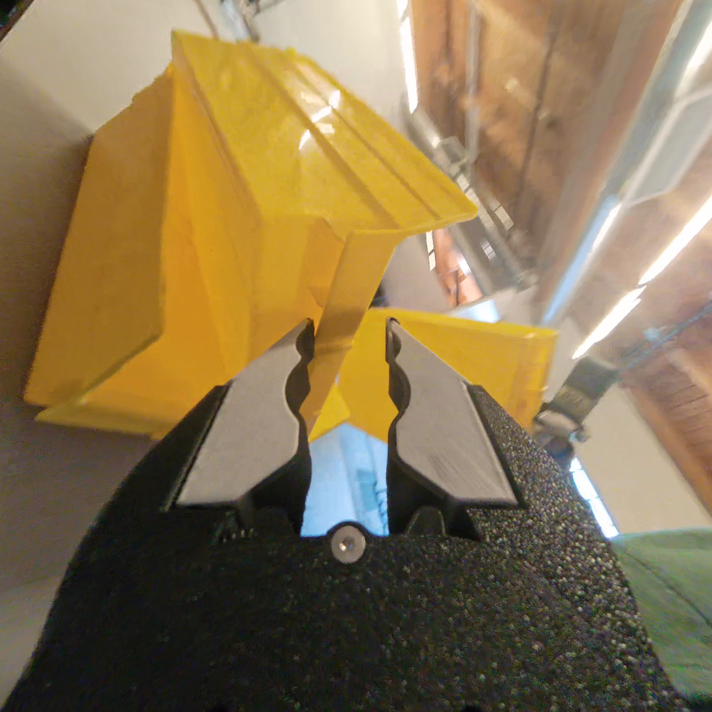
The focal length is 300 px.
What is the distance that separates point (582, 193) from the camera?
269.1 cm

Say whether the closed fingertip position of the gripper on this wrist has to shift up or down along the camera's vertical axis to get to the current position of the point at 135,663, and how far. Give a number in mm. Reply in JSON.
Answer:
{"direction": "down", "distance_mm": 55}

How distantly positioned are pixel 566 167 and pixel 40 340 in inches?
187.29

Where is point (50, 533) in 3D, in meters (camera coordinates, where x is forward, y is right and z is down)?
(0.151, -0.155, 0.090)

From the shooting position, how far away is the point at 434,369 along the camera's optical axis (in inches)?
4.02

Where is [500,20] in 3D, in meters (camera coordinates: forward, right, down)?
(3.358, 1.628, -3.771)

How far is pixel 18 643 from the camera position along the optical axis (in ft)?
0.424

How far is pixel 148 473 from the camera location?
68mm

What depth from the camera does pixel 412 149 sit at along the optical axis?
158 millimetres

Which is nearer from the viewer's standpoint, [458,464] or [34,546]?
[458,464]

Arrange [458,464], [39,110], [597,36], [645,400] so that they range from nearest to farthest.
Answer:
[458,464]
[39,110]
[597,36]
[645,400]

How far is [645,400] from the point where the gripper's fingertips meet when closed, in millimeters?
4943

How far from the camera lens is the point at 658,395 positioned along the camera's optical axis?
346.7cm

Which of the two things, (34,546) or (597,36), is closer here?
(34,546)

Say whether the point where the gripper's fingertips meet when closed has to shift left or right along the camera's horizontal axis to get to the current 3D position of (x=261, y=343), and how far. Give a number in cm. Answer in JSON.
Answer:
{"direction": "left", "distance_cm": 5.1}

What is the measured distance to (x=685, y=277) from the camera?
8.527ft

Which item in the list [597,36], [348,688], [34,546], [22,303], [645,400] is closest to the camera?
[348,688]

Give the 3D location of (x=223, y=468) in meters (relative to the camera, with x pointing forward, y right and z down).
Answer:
(0.069, -0.031, 0.026)

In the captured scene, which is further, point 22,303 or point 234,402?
point 22,303

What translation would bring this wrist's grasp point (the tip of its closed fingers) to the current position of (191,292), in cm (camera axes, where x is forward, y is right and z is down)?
(11.6, -14.8, -4.3)

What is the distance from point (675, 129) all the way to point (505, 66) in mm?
3513

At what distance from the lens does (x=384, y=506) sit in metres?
3.799

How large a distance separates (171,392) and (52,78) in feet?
0.934

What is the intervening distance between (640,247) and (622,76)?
1.657 m

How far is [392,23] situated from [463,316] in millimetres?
4826

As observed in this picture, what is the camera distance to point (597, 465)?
332.5cm

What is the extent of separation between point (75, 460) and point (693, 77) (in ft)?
8.946
